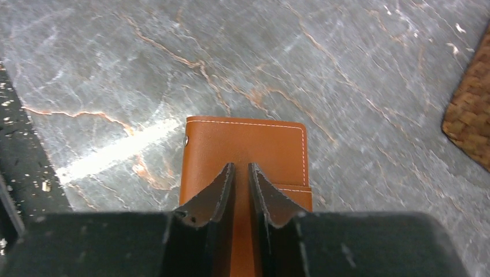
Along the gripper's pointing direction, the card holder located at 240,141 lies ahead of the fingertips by sixteen millimetres.
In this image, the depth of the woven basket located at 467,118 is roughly one hundred ninety millimetres.
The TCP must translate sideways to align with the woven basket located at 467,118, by one hundred seventy-three millimetres to the right.
